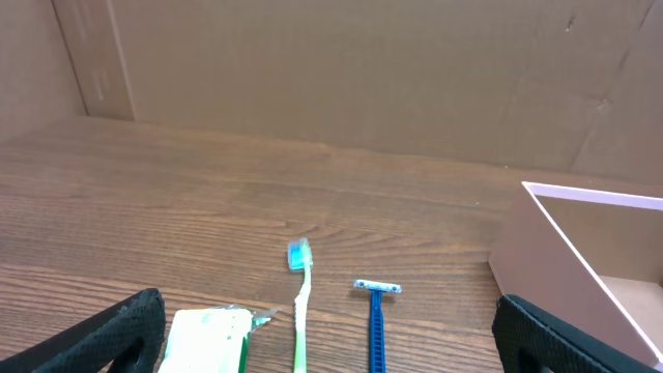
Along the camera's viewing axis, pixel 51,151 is 511 millimeters out.
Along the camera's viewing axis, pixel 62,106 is 607 millimeters out.
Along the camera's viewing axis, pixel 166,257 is 339 millimeters out.
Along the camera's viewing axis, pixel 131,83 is 601 millimeters out.
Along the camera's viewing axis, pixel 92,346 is 67 millimeters out.
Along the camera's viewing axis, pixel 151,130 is 614 millimeters out.
